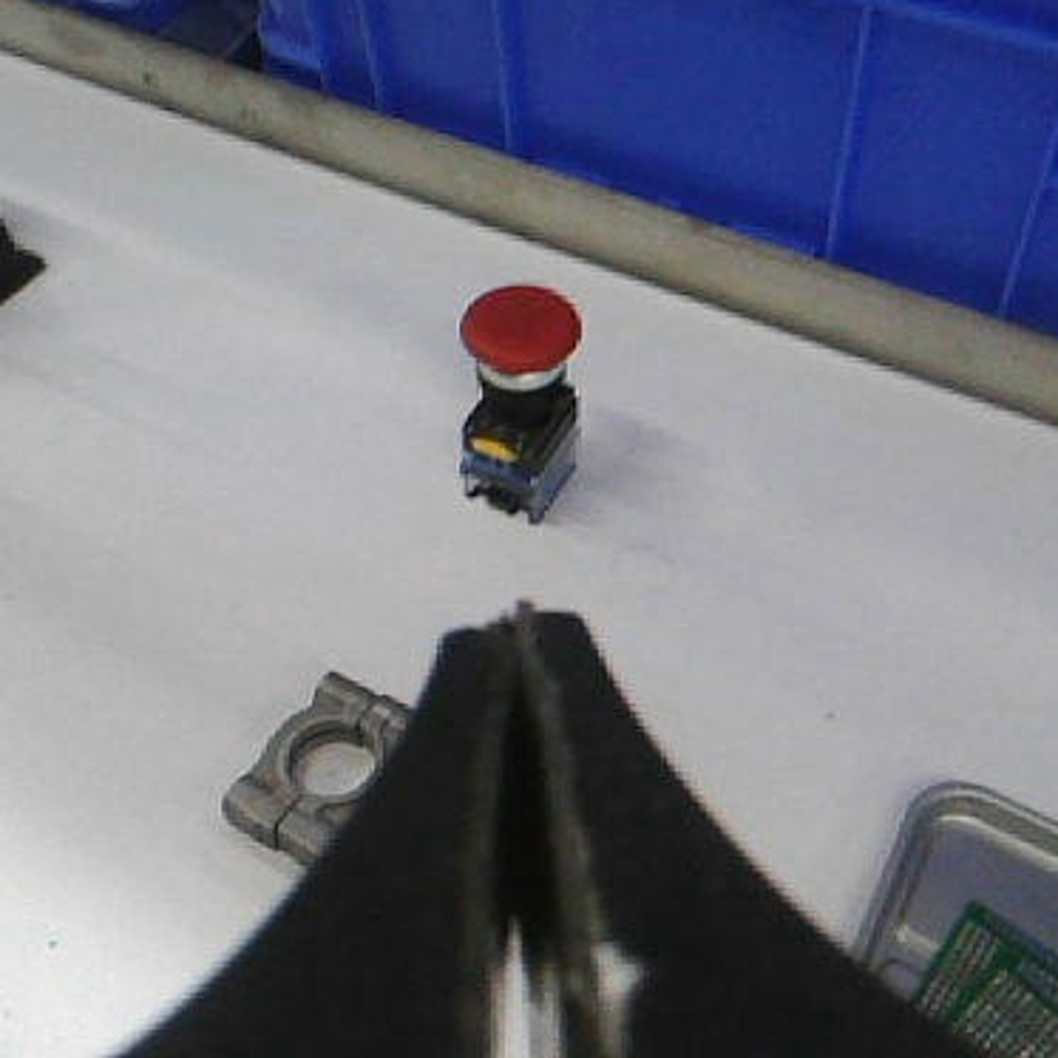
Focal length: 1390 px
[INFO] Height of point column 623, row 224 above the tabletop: 2.5 cm
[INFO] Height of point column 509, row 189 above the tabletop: 2.4 cm
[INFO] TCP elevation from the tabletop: 27.1 cm
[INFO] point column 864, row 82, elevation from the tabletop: 12.0 cm
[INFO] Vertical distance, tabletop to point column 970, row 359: 1.7 cm
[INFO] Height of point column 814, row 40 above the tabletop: 13.0 cm
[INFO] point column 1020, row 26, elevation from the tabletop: 15.4 cm
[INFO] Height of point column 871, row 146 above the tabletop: 9.3 cm
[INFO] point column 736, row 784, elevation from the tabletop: 0.0 cm
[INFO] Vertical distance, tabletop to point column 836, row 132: 9.4 cm
